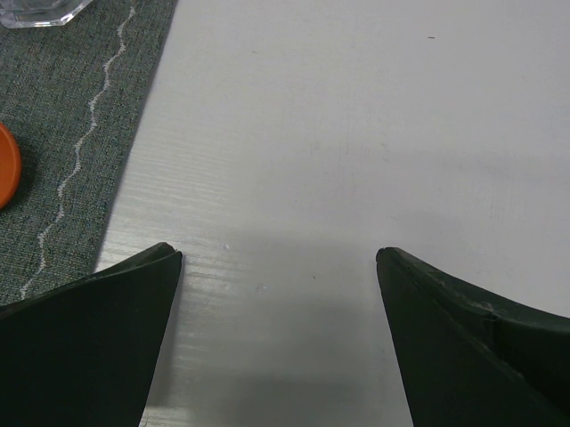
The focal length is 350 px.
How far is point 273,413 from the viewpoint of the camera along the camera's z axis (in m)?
0.14

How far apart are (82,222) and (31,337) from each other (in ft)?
0.32

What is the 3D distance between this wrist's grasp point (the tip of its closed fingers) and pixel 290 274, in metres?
0.01

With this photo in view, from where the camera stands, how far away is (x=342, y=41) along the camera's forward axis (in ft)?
0.65

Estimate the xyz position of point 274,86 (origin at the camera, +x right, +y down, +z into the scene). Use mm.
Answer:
(-4, -65, 184)

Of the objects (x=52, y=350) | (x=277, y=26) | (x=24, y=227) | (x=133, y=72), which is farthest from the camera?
(x=277, y=26)

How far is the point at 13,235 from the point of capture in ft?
0.48

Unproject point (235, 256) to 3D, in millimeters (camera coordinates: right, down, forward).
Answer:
(-21, 20, 156)

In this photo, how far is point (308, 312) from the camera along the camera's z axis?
0.504ft

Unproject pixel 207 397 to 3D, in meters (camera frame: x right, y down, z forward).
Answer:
(-0.030, 0.075, 0.139)

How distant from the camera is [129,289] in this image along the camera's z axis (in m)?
0.10

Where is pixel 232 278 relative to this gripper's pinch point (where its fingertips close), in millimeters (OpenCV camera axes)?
(-19, 11, 4)

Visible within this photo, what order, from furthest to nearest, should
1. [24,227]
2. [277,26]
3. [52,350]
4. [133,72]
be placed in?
1. [277,26]
2. [133,72]
3. [24,227]
4. [52,350]

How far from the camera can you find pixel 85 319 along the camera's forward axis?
8.0cm

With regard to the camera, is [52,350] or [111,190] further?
[111,190]

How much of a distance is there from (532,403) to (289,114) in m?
0.15

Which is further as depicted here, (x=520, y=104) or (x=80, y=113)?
(x=520, y=104)

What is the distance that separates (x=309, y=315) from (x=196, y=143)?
0.316ft

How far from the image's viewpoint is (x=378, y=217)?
0.17 metres

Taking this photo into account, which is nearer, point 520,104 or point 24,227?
point 24,227

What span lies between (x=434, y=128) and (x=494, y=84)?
0.05m

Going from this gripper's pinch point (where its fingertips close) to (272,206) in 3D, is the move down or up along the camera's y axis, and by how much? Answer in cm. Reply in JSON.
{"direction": "up", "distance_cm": 2.0}

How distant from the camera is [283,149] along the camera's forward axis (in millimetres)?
174

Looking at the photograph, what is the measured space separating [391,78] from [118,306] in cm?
17.7

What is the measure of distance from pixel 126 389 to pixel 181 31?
171mm

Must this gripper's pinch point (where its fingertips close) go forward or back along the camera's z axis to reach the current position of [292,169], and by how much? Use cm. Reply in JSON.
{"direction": "forward", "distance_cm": 2.2}

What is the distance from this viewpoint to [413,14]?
8.33 inches
